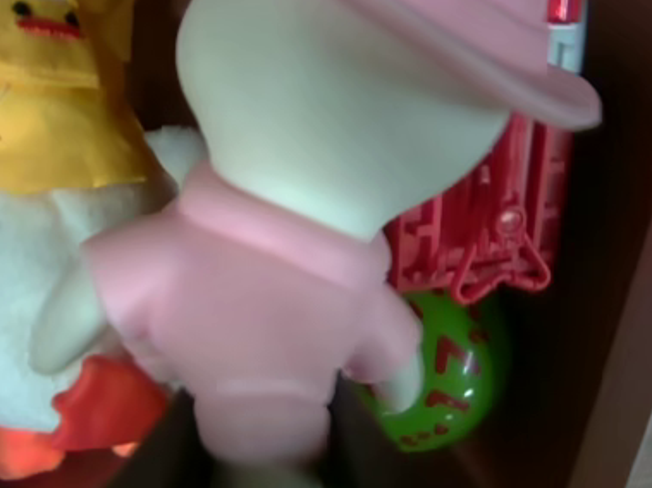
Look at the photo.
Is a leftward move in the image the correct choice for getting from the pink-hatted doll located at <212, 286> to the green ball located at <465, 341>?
no
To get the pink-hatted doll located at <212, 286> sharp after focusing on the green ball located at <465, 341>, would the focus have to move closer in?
yes
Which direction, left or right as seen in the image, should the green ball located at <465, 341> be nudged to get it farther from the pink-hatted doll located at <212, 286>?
right
